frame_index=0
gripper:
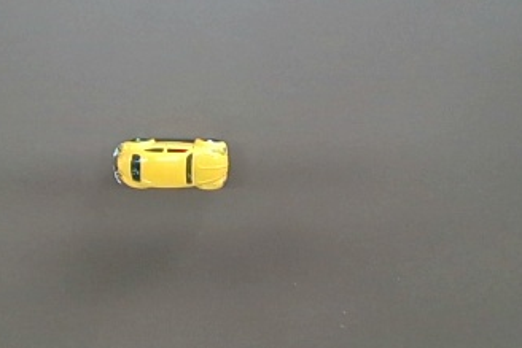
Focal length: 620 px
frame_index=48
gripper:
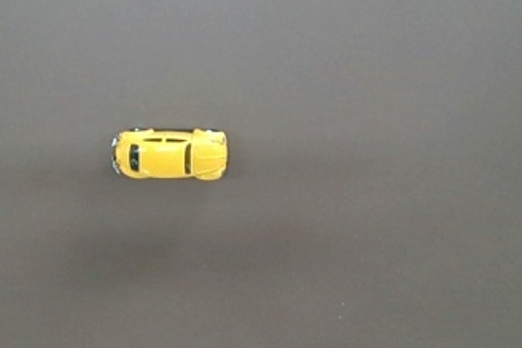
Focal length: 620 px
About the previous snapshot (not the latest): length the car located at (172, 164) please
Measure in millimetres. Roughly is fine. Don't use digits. one hundred eight millimetres
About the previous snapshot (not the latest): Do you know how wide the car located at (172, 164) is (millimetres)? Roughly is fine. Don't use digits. forty-five millimetres
